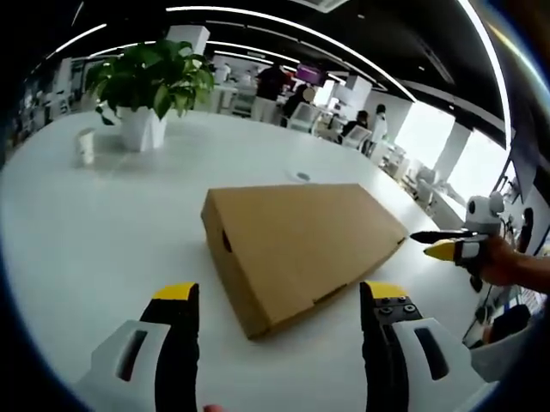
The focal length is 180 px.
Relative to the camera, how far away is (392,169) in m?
4.12

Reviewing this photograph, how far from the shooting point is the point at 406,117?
425.5cm

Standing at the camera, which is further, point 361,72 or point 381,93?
point 381,93

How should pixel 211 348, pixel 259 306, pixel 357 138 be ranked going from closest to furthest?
pixel 259 306 → pixel 211 348 → pixel 357 138

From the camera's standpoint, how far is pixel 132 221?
0.22 m

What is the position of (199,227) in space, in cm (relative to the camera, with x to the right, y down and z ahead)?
(-12.7, 3.4, 26.2)

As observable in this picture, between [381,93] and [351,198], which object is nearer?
[351,198]

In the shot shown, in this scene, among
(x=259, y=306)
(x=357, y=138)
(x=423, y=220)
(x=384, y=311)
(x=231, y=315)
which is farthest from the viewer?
(x=357, y=138)

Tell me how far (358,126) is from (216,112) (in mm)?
2444

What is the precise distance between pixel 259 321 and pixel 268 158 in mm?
490

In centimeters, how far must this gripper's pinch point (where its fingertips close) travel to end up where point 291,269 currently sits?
2.5

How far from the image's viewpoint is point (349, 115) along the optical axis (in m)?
3.69

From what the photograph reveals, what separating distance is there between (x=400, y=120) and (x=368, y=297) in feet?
20.88

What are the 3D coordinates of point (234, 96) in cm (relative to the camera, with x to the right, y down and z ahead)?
(-78.1, -180.5, 256.8)

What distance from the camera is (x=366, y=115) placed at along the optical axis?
2.69m

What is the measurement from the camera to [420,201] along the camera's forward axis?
9.834ft

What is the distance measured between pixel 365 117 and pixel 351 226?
128.11 inches

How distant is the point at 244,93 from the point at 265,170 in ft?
9.02

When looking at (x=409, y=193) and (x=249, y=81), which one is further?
(x=249, y=81)

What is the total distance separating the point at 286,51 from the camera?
15.193 feet

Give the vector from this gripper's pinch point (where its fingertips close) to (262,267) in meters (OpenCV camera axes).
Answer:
(-0.013, 0.000, 0.016)

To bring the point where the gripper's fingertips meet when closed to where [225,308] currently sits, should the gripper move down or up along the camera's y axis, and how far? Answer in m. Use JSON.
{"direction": "down", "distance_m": 0.069}

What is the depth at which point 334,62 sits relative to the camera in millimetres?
4578

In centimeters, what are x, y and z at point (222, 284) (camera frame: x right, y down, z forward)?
(-7.3, 9.7, 20.1)

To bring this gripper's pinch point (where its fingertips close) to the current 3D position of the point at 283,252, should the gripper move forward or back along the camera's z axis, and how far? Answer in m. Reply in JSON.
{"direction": "forward", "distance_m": 0.035}

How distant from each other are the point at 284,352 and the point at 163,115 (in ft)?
1.42

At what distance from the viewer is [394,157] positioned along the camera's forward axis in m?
4.05
